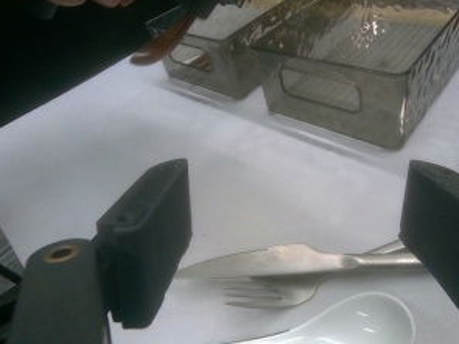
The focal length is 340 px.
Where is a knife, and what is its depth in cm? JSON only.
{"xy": [280, 260], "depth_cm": 22.2}
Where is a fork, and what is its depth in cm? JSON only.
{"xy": [274, 293], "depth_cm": 21.9}
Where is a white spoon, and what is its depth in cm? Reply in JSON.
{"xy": [369, 318], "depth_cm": 18.8}
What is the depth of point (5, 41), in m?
0.951
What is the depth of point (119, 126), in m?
0.413
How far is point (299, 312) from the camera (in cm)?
21.0
